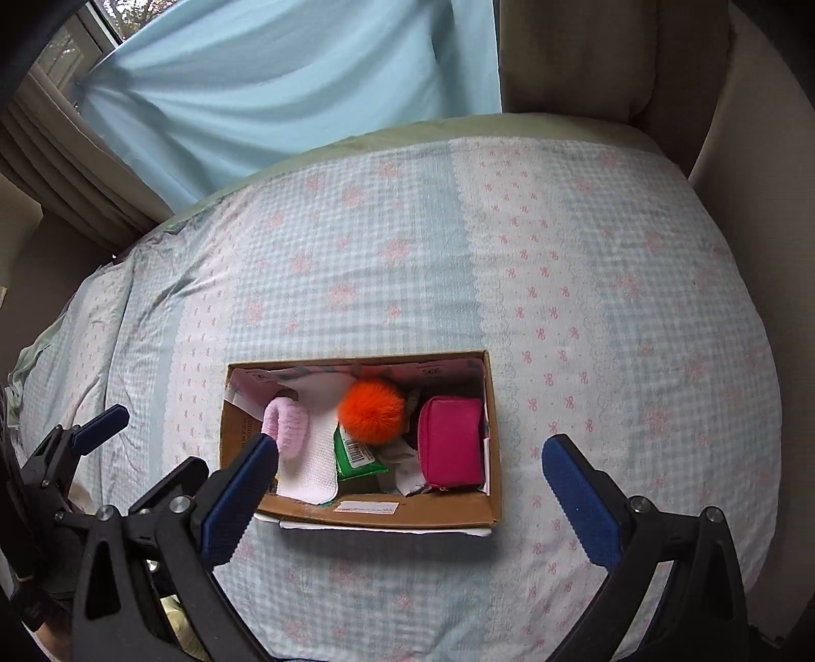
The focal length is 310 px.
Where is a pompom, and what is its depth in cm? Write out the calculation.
Location: (372, 408)
Endpoints: (338, 408), (403, 413)
Apparent span = √((403 − 338)² + (413 − 408)²) = 65 px
Real span ≈ 7.1 cm
Depth = focal length × real span ÷ apparent span = 310 × 7.1 ÷ 65 = 33.9 cm
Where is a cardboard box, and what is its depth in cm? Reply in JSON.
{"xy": [473, 511], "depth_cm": 27.0}
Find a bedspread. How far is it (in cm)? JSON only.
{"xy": [578, 260], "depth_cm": 40.1}
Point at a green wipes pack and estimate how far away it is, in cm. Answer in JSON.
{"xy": [355, 461], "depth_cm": 33.8}
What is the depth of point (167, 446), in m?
0.457
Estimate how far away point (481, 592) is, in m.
0.288
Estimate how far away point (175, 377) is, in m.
0.505
